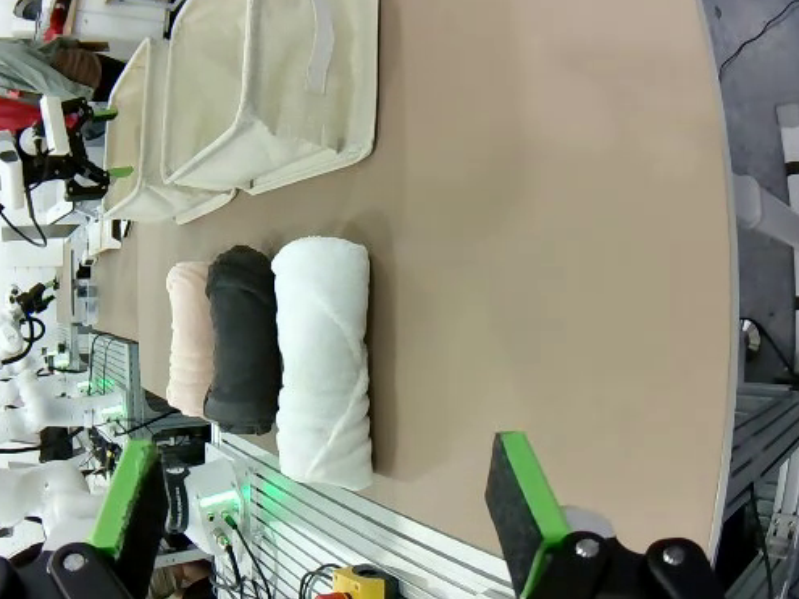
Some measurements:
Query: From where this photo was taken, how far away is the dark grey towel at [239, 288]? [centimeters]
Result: about 63.1 cm
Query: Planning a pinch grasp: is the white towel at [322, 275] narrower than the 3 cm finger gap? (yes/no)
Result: no
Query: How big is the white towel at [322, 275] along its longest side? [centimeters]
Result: about 20.6 cm
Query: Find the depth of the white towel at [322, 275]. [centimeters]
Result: about 48.2 cm
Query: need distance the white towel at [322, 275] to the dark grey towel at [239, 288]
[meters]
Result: about 0.176 m
